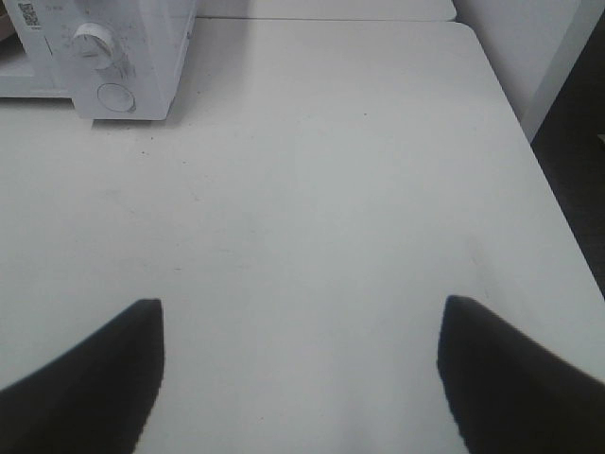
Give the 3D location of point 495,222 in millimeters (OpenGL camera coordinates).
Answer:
(184, -14, -451)

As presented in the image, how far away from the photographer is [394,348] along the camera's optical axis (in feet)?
1.207

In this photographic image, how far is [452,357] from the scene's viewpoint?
0.371ft

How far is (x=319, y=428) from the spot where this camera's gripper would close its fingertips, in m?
0.242

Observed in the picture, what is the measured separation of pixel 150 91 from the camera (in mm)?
484

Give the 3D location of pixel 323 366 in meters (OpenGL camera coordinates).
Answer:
(0.016, -0.119, -0.358)

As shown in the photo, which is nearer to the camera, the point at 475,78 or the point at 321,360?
the point at 321,360

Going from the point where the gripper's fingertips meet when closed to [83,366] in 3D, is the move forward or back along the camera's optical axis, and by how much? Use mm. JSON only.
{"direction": "back", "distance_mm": 37}

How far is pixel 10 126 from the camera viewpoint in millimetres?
527

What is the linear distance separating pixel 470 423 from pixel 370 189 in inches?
14.88

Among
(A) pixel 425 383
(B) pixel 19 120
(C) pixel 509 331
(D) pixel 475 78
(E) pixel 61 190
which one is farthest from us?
(D) pixel 475 78

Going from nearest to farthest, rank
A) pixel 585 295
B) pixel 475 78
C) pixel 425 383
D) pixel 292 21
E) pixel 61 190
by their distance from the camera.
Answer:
pixel 425 383 → pixel 585 295 → pixel 61 190 → pixel 475 78 → pixel 292 21

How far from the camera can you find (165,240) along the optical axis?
0.431m

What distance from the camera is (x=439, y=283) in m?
0.406

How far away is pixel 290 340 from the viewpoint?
37.0 centimetres

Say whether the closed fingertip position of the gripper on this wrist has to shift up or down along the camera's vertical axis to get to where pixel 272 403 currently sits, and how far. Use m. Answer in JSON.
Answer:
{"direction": "down", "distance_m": 0.108}

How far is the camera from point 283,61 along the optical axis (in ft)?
2.029

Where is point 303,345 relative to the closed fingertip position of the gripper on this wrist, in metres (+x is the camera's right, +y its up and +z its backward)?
(0.001, -0.075, -0.247)

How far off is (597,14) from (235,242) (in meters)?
0.424

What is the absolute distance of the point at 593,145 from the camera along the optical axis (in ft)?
5.273

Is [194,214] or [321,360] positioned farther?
[194,214]

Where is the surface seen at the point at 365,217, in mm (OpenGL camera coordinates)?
(61, -8, -452)

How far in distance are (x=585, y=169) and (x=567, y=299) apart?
4.354 ft

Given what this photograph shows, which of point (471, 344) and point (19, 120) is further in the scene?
point (19, 120)

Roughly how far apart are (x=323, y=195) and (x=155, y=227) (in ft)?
0.536

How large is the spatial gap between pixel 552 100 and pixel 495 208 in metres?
0.189

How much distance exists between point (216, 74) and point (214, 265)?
28.8 cm
